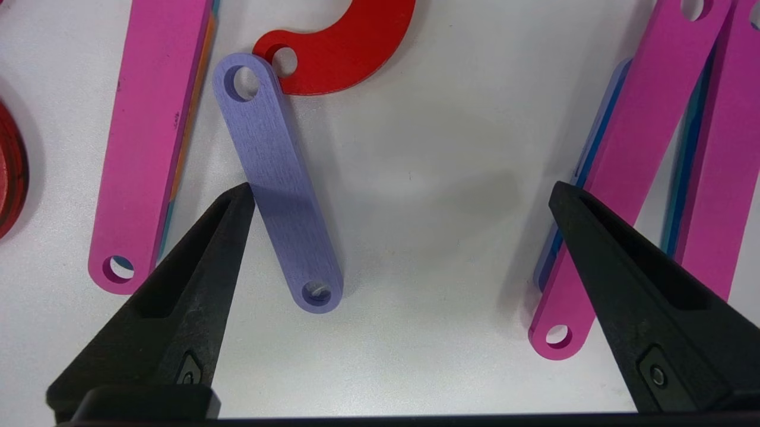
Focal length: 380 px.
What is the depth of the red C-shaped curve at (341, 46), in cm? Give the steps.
Actual size ≈ 1.9 cm
Endpoints: (333, 23), (356, 84)
Size in pixels = √((356 - 333)² + (84 - 23)²) = 65 px
Depth = focal length × actual size / size in pixels = 380 × 1.9 / 65 = 11.1 cm
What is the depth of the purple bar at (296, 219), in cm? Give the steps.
Actual size ≈ 8.8 cm
Endpoints: (234, 53), (331, 310)
Size in pixels = √((331 - 234)² + (310 - 53)²) = 275 px
Depth = focal length × actual size / size in pixels = 380 × 8.8 / 275 = 12.2 cm
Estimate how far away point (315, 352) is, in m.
0.14
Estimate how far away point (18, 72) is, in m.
0.12
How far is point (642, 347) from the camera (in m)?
0.08
